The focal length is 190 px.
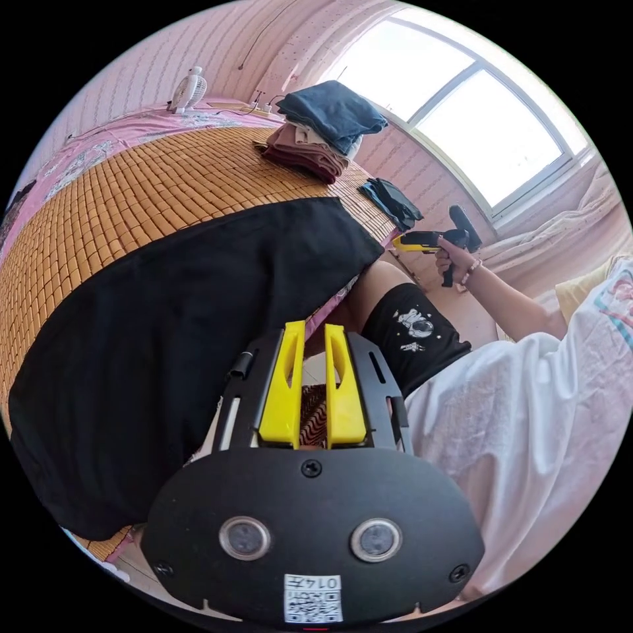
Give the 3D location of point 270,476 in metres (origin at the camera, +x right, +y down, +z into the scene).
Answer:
(-0.014, 0.045, 0.042)

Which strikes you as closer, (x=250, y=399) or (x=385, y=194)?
(x=250, y=399)

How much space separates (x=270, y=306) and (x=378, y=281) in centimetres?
27.0

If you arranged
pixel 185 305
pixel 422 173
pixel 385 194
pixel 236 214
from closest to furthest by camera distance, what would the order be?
1. pixel 185 305
2. pixel 236 214
3. pixel 385 194
4. pixel 422 173

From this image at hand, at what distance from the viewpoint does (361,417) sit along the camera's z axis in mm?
66

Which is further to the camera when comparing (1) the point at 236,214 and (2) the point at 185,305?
(1) the point at 236,214

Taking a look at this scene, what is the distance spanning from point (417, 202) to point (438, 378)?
1.531 metres

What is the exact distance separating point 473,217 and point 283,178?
1.441m

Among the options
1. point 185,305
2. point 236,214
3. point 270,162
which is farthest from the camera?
point 270,162

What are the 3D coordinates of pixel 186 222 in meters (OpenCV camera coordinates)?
(-0.241, -0.179, 0.257)

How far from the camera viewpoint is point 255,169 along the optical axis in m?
0.405

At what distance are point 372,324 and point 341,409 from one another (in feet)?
1.024

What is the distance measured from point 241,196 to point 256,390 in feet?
1.399

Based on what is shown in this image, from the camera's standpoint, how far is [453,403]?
16.7 cm

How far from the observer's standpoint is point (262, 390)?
7.4 centimetres

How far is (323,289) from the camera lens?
0.317 meters

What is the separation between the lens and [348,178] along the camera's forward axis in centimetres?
64.8

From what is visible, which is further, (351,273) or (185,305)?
(351,273)

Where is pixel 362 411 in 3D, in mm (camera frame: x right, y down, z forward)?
(17, 36, 69)

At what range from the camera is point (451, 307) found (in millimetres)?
1200

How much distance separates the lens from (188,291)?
203 millimetres

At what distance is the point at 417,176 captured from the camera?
104.2 centimetres

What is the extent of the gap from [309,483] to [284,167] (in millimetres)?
693
